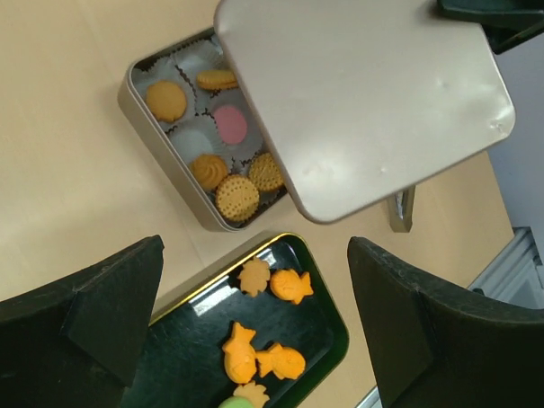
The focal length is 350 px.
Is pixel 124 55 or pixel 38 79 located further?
pixel 124 55

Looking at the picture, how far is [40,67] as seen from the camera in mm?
313

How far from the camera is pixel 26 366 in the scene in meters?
0.07

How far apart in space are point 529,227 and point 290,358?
0.61 metres

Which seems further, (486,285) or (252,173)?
(486,285)

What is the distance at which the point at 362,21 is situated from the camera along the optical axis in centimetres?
25.0

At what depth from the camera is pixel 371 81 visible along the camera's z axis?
0.805 ft

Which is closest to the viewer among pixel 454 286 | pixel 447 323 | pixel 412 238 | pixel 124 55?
pixel 447 323

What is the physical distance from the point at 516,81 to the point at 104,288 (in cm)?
73.0

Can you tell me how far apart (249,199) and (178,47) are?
0.547 ft

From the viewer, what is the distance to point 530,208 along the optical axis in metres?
0.69

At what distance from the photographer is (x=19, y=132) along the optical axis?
30.1 centimetres

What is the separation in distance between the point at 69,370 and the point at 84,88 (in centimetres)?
31.9

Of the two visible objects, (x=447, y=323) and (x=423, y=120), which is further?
(x=423, y=120)

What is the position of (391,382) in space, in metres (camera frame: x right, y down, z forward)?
(0.035, 0.052, 0.101)

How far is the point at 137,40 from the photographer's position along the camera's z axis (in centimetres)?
35.9

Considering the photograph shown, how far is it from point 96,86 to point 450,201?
0.56 metres

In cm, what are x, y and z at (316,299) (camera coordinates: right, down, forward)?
(5.5, 12.1, 44.3)

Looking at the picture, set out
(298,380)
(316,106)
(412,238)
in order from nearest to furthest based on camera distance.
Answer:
(316,106) → (298,380) → (412,238)

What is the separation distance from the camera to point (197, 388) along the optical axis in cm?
36.0

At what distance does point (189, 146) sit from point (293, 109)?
156 millimetres

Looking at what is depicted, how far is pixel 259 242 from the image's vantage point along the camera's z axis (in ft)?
1.36

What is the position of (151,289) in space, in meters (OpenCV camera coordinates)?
(-0.047, 0.033, 0.135)
